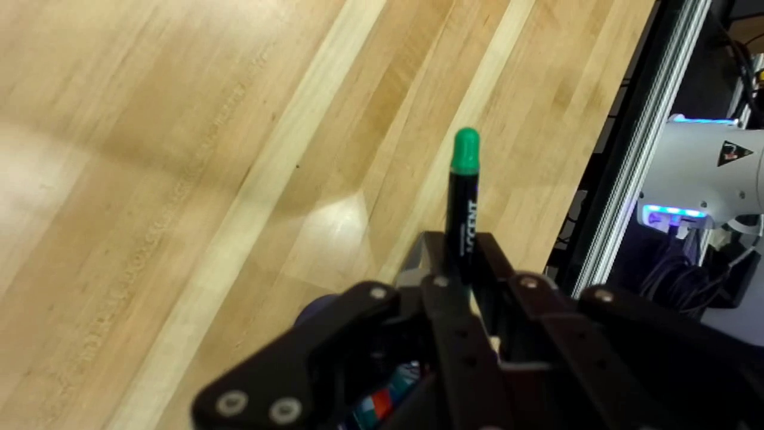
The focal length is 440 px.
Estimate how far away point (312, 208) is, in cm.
31.8
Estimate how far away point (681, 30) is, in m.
0.666
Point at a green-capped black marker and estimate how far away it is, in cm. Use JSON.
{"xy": [464, 200], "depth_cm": 14.9}
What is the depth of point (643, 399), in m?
0.075
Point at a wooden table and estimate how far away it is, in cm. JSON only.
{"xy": [268, 150], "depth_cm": 29.5}
